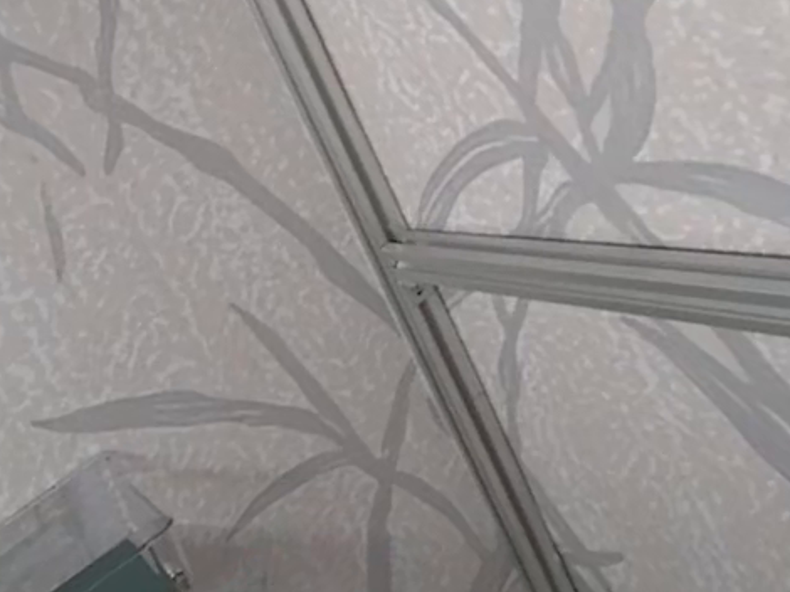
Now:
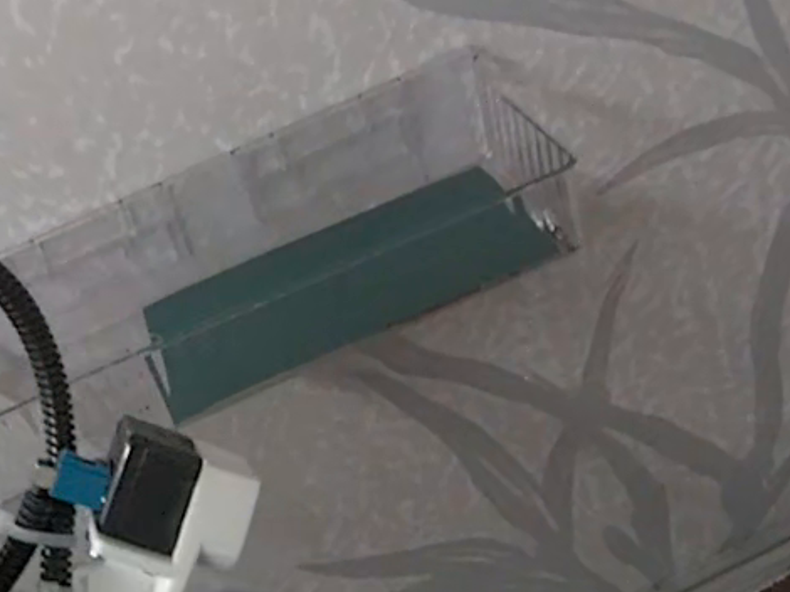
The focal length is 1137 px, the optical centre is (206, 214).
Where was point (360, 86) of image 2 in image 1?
[26, 500]
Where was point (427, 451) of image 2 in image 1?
out of view
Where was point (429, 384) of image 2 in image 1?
out of view
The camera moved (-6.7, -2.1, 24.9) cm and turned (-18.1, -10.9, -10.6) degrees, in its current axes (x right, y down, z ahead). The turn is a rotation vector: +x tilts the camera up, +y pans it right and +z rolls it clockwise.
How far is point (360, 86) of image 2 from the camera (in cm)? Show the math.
In image 1: (26, 500)
Lens distortion: small, but non-square pixels can throw off triangulation
Estimated depth ≈ 67.0 cm
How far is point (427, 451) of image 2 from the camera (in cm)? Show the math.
In image 1: out of view, so can't triangulate
Estimated depth ≈ 77.7 cm
